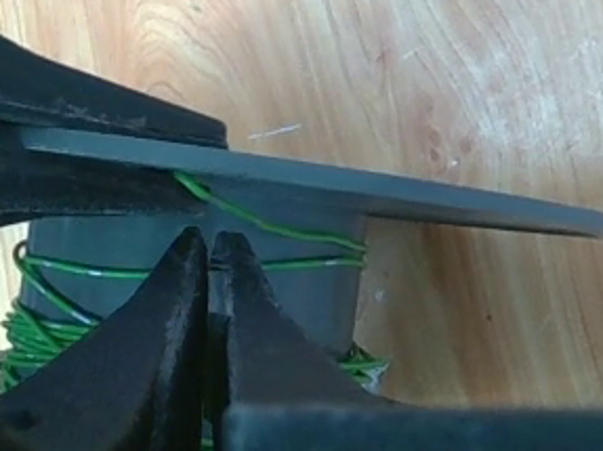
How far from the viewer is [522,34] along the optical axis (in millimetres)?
287

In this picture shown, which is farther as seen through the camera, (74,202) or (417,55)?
(417,55)

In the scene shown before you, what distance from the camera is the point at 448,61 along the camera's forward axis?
11.75 inches

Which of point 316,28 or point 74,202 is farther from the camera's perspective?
point 316,28

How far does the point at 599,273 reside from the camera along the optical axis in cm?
27.5

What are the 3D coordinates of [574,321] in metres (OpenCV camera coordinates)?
(0.081, 0.028, 0.278)

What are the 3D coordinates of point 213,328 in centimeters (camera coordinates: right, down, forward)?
(-1.0, 1.2, 10.6)

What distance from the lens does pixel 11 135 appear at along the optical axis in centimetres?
12.5

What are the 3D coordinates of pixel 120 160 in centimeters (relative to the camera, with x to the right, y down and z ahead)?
(-2.6, -1.0, 13.0)

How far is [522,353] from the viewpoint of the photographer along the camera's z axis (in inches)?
11.25

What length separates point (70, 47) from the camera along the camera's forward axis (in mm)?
384

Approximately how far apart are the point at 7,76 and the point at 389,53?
0.205m

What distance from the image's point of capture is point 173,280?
0.397 feet

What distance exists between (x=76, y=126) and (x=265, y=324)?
4.6 centimetres

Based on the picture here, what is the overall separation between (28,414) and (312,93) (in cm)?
25.6

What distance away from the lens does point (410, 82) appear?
30.5 cm

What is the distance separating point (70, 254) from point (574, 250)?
0.156 m

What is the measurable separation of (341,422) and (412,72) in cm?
27.9

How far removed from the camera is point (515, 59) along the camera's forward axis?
28.7cm
